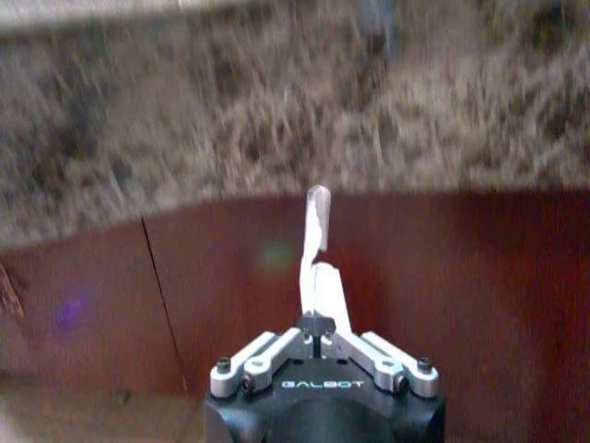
Depth to point x=69, y=29, please. (Unit: centimetres) Return JSON.

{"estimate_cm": 32.6}

